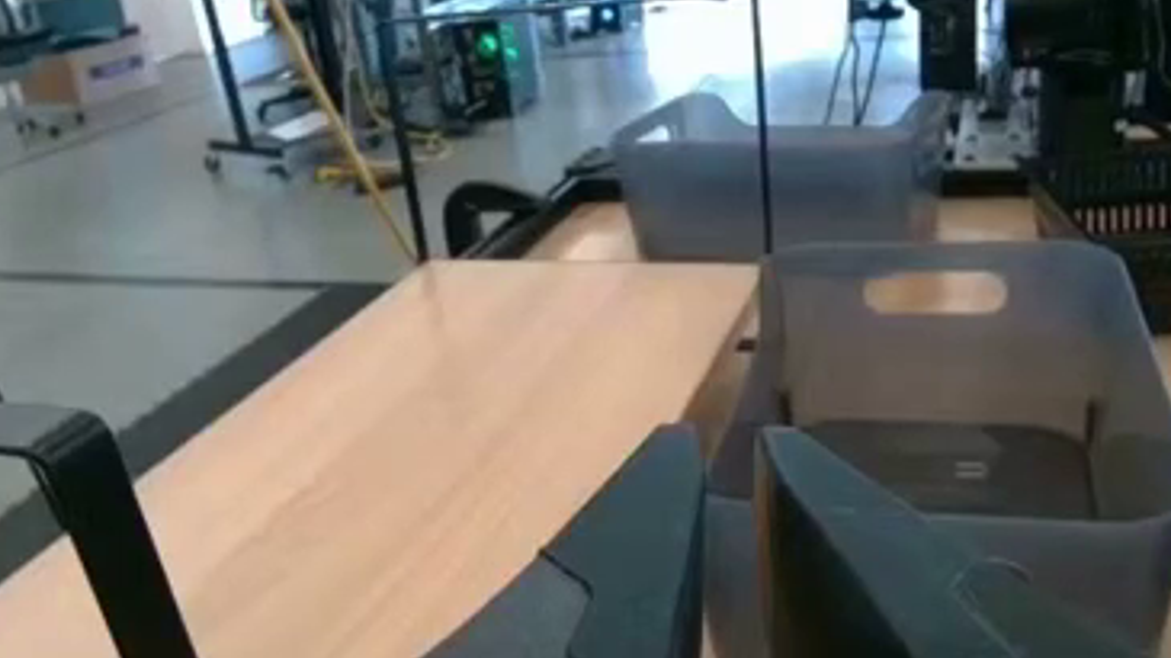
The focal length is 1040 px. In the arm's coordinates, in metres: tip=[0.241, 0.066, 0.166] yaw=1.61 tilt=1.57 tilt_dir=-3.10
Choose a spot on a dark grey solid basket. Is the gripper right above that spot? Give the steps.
Dark grey solid basket: pixel (996, 406)
Spot straight below the gripper: below the picture
Error right in the picture ≈ 0.126 m
Error up in the picture ≈ 0.308 m
Picture right, in the arm's axes = (cos(yaw), sin(yaw)) = (cos(1.61), sin(1.61)) = (-0.039, 0.999)
Picture up, in the arm's axes = (-sin(yaw), cos(yaw)) = (-0.999, -0.039)
Move = error right × picture right + error up × picture up = 0.126 × (-0.039, 0.999) + 0.308 × (-0.999, -0.039) = (-0.313, 0.114) m
Goal = tip + move = (0.241, 0.066) + (-0.313, 0.114) = (-0.072, 0.180) m
Length of the move = √((-0.313)² + 0.114²) = 0.333 m
Lined up (within 0.02 m)? 0.333 ≥ 0.02, so no
